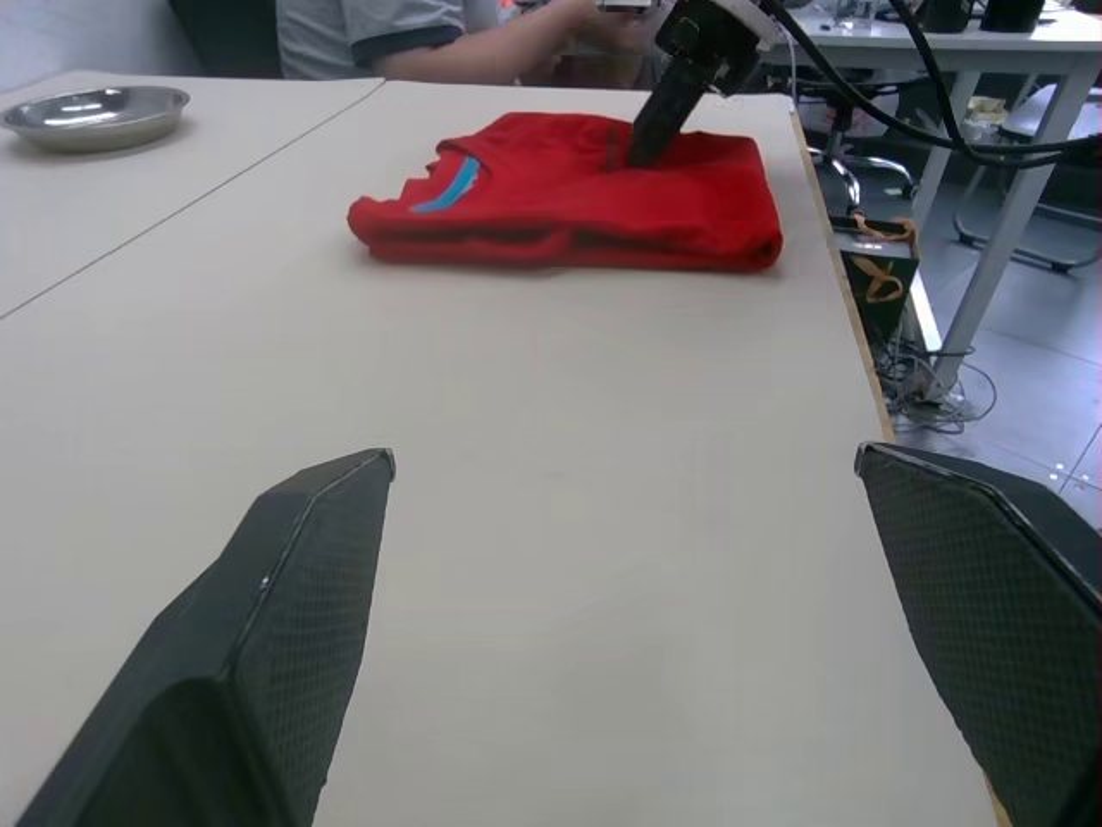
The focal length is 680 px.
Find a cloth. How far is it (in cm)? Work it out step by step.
Position in the image: (538, 190)
Opposite edges: (406, 187), (771, 195)
Size in the image = sqrt((771 - 406)^2 + (195 - 187)^2) = 365 px
True size ≈ 22.1 cm
Depth = focal length * true size / size in the image = 680 * 22.1 / 365 = 41.2 cm
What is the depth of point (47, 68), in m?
0.67
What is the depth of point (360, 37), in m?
0.86
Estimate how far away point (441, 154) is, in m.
0.47
